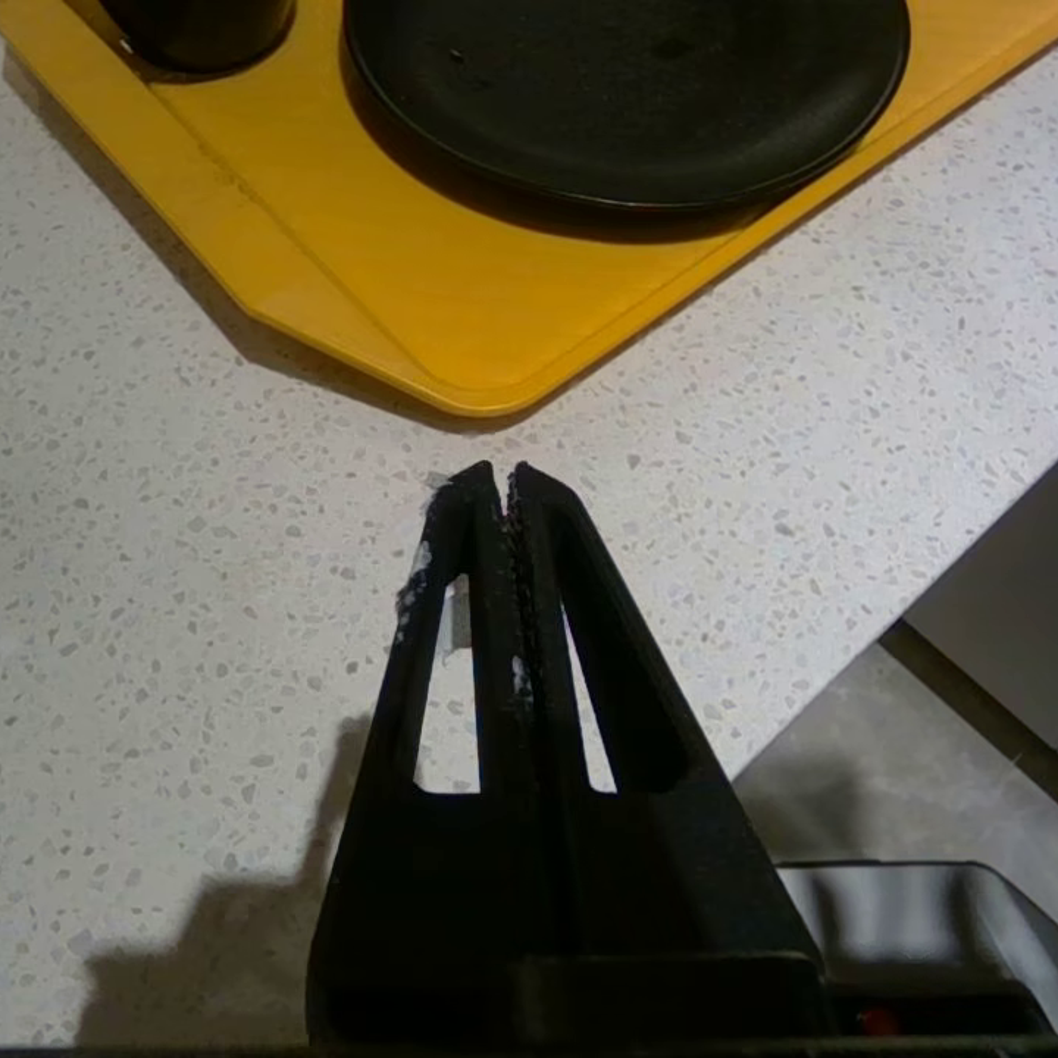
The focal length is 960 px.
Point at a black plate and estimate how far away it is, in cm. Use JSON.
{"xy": [638, 105], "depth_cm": 33.3}
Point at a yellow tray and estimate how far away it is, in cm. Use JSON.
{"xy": [468, 303], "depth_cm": 30.5}
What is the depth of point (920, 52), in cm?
35.8
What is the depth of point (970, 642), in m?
0.97
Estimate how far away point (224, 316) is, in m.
0.31
